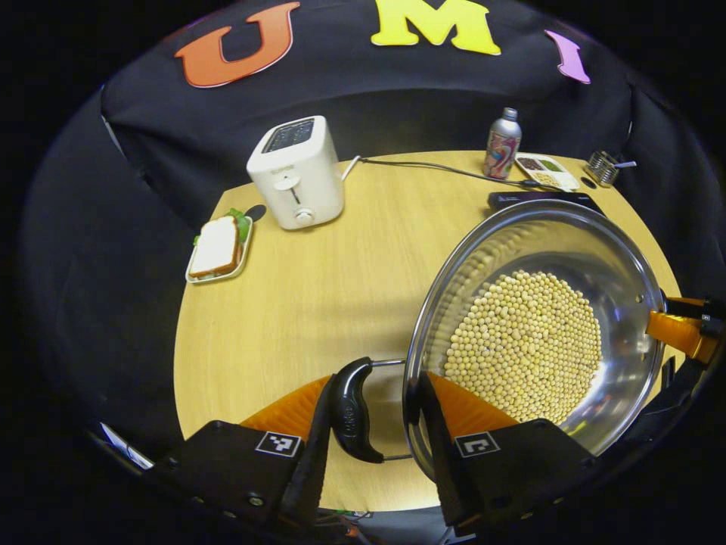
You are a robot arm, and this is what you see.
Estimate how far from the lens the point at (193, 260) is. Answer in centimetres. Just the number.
37.8
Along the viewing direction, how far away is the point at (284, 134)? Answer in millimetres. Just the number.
337
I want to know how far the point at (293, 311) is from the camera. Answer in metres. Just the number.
0.325
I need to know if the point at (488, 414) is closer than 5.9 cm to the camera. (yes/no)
No.
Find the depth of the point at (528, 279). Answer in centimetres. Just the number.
18.5
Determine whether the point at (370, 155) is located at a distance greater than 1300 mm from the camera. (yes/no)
No.
